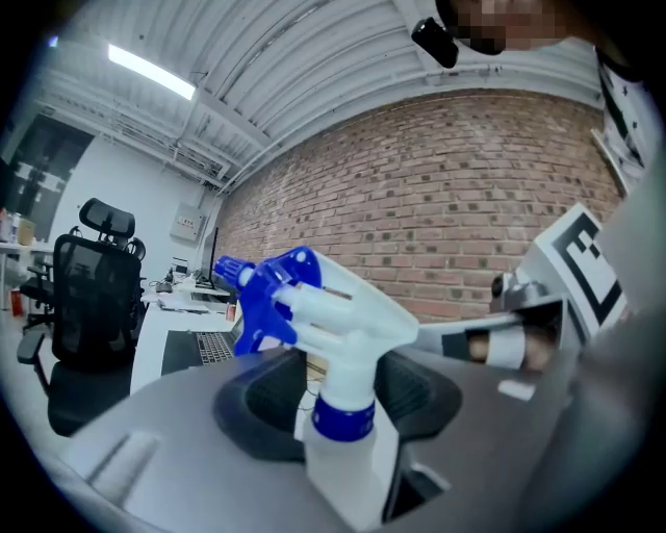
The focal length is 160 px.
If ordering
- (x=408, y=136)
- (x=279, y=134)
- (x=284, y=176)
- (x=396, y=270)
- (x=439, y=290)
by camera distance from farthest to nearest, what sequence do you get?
(x=279, y=134) > (x=284, y=176) > (x=408, y=136) > (x=396, y=270) > (x=439, y=290)

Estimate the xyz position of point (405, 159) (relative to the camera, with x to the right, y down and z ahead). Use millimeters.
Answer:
(365, -542, 676)

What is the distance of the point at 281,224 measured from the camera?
1.089 metres

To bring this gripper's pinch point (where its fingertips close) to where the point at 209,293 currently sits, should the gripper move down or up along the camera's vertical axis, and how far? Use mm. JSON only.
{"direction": "down", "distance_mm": 138}

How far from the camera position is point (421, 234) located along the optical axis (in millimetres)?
566

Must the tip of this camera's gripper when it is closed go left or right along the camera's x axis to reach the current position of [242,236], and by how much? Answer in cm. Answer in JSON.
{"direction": "left", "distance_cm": 90.9}

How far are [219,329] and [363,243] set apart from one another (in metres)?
0.764

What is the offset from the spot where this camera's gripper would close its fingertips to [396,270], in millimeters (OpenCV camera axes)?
(237, -35, 477)

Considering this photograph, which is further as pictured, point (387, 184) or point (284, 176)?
point (284, 176)

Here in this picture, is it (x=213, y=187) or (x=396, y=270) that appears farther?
(x=213, y=187)

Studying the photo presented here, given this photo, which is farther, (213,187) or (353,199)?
(213,187)

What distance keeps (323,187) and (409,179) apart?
53.0cm

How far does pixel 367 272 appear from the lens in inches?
25.59

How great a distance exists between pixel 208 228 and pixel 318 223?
95.24 inches

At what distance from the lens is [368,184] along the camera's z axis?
761 mm

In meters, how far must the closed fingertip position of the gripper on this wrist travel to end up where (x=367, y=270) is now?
0.560

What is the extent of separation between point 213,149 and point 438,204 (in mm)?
2632

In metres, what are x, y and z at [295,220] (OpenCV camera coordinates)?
(-0.261, -0.303, 1.012)

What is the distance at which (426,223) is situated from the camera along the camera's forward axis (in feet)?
1.855

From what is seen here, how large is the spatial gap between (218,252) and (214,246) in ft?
3.897

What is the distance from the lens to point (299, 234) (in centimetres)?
95.0

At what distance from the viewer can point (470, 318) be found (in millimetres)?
406

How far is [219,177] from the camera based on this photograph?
2030 millimetres

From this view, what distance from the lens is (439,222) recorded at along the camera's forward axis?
0.537 meters

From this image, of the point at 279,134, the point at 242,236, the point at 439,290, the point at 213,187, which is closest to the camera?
the point at 439,290

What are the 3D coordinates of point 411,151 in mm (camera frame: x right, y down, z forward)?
(406, -598, 667)

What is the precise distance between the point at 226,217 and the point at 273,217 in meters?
1.352
